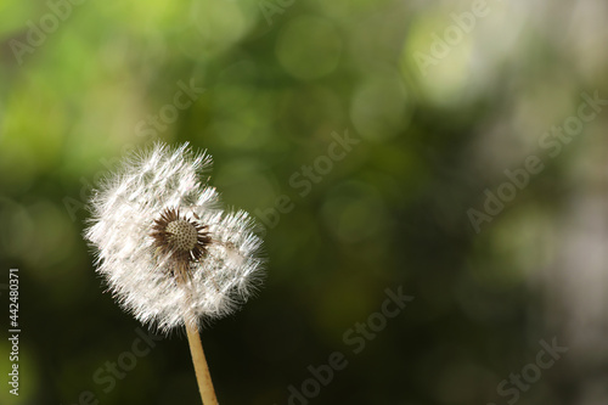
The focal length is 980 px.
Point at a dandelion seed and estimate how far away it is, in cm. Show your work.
Position in the image: (173, 243)
Opposite edges: (131, 156), (214, 397)
Apparent size = √((214 - 131)² + (397 - 156)²) = 255 px
True size ≈ 6.3 cm
Distance from the camera = focal length · true size / apparent size = 980 · 6.3 / 255 = 24.2 cm
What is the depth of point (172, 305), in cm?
24.0
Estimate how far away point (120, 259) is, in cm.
23.9
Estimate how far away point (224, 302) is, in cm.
25.1
